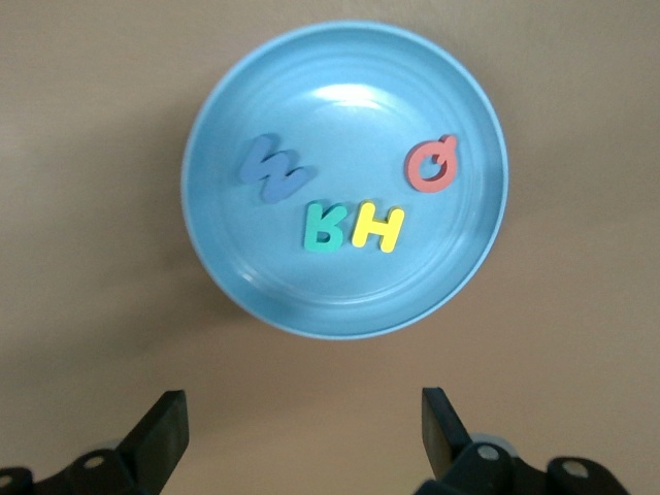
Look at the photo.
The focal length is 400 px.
The remaining forward travel before the fingers are even with the blue plate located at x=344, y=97 is four inches.
The remaining forward travel before the fingers are even with the teal letter located at x=322, y=224 is four inches.
To center on the blue plate, the arm must translate right.
The up/down offset of the blue plate from the tool axis, in the end effector's frame, is six inches up.
